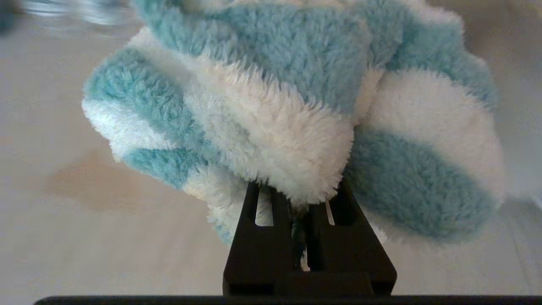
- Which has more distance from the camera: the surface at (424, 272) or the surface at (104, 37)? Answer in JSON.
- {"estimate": "surface at (104, 37)"}
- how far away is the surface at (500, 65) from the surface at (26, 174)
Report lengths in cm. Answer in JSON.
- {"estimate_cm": 49.4}
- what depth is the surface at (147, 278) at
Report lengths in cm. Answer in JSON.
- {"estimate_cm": 26.8}
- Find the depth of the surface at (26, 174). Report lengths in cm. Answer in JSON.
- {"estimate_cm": 31.9}
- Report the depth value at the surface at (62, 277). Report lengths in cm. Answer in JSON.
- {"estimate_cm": 26.4}
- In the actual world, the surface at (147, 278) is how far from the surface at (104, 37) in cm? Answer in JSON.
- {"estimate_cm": 37.9}
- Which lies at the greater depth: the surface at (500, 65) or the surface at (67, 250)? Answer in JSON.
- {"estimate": "surface at (67, 250)"}
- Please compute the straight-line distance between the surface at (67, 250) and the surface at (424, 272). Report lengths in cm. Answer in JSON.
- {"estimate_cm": 36.5}
